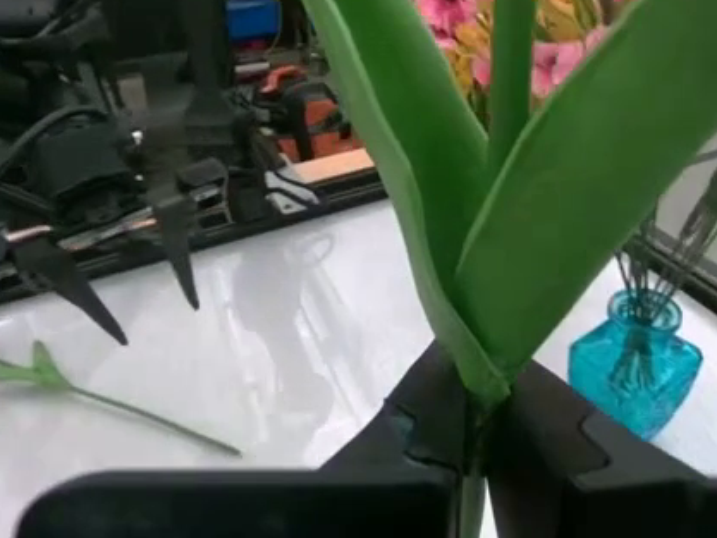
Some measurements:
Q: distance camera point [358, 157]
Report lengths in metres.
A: 0.895 m.
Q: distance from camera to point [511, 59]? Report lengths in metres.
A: 0.078 m.
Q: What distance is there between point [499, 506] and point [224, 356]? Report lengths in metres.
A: 0.486 m.
